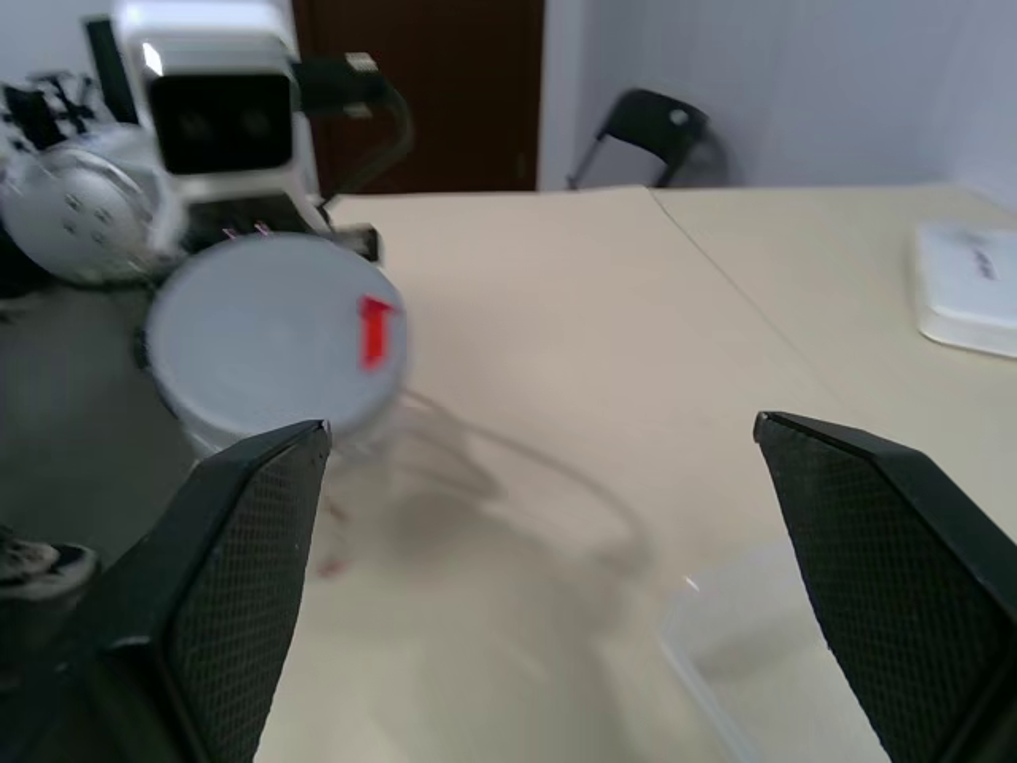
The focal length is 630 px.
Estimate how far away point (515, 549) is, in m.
0.295
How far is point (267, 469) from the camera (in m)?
0.075
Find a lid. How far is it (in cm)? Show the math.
Pixel: (277, 329)
Endpoints: (148, 334), (406, 334)
Span in the image = 406 − 148 = 258 px
Physical span ≈ 5.0 cm
Distance from the camera = focal length × physical span / span in the image = 630 × 5.0 / 258 = 12.2 cm
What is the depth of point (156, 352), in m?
0.120
